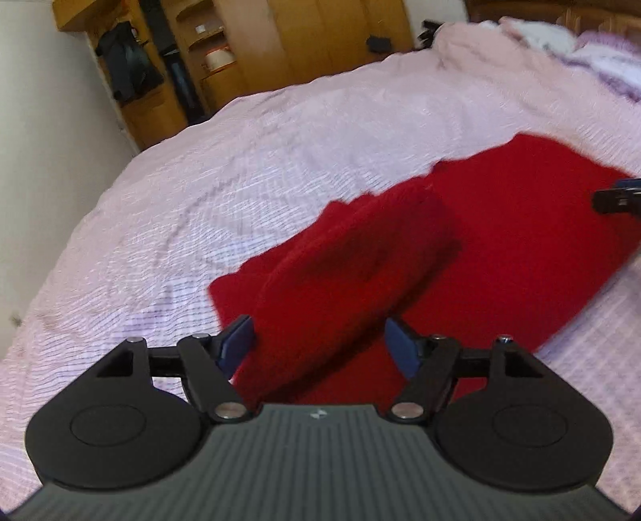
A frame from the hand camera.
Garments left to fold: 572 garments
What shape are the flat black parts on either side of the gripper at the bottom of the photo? Round, like discs
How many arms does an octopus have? Eight
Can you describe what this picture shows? A black and grey gripper is held over a bed with a pale pink sheet, where a red piece of clothing lies partly folded, with wooden furniture in the background.
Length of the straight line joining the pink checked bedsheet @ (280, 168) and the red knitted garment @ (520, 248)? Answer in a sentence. My estimate is 16.3 inches.
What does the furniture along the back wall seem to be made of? Wood
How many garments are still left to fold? 572 garments
